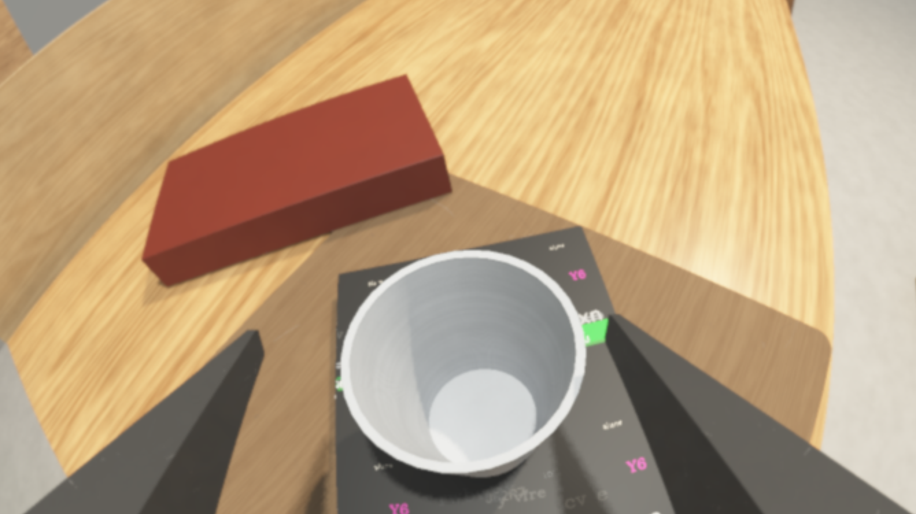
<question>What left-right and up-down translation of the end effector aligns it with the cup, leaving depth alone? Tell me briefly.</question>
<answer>Shift it 0.017 m to the right and 0.070 m down.</answer>
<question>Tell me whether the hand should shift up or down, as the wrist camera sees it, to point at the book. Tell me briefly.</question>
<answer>Down in the wrist-cam view.</answer>
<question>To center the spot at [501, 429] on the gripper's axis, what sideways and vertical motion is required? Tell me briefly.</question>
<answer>Needs 0.033 m to the right and 0.091 m down to point at the spot at [501, 429].</answer>
